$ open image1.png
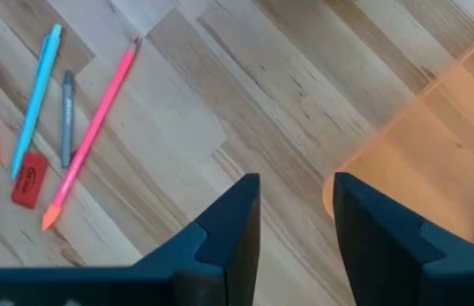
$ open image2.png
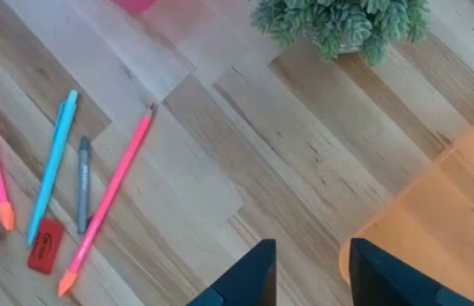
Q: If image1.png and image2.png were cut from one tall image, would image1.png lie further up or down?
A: Down
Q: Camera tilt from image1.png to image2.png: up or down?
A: Up
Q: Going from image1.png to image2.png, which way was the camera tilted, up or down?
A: Up
